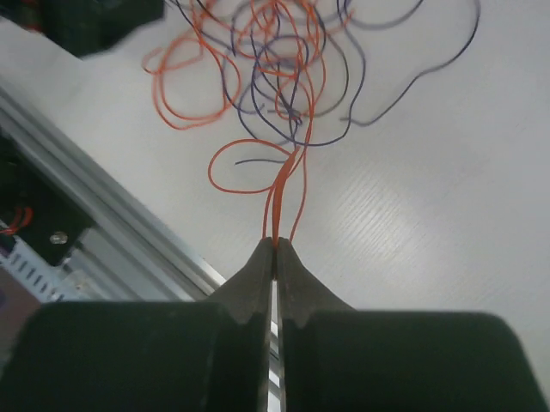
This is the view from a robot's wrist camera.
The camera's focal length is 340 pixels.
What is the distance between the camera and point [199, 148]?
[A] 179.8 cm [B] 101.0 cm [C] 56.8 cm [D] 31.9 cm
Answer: D
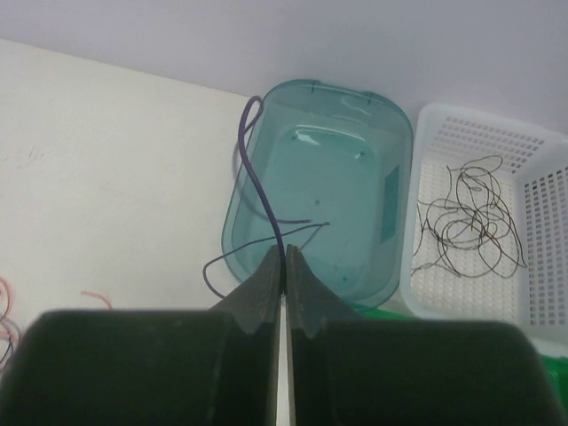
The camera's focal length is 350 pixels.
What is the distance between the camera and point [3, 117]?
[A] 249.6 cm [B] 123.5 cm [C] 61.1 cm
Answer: C
